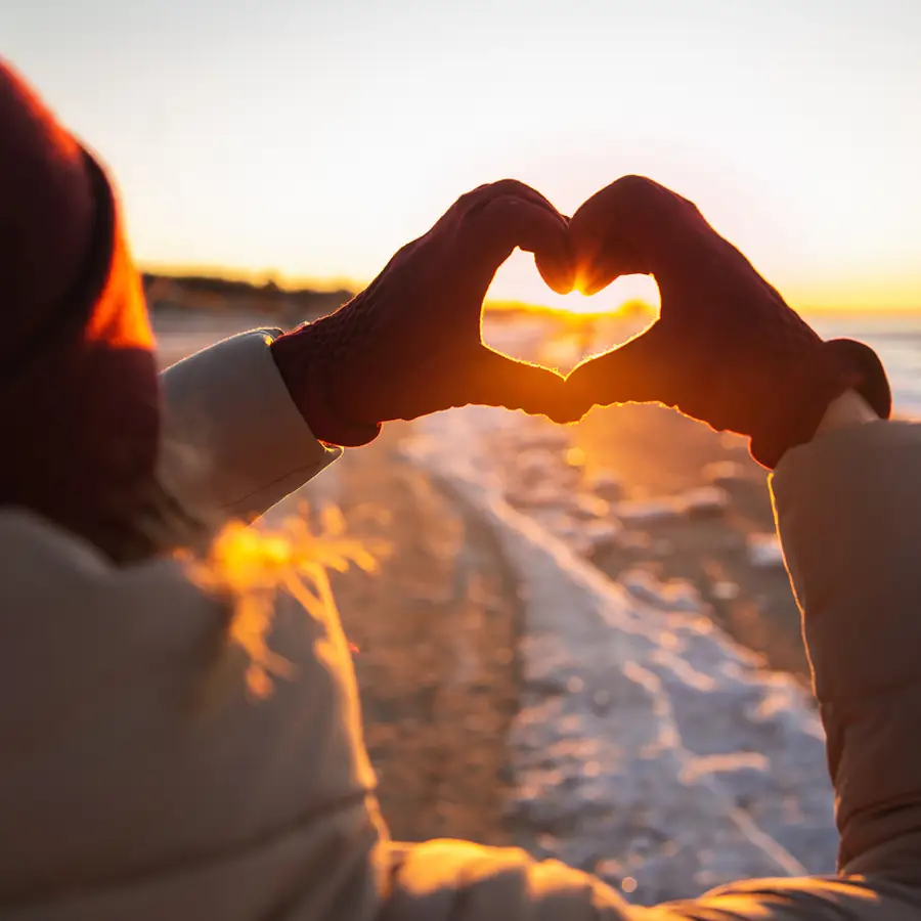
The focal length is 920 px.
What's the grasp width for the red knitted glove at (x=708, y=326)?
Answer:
About 88 mm.
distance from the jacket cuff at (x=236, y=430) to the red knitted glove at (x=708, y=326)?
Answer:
About 254 mm.
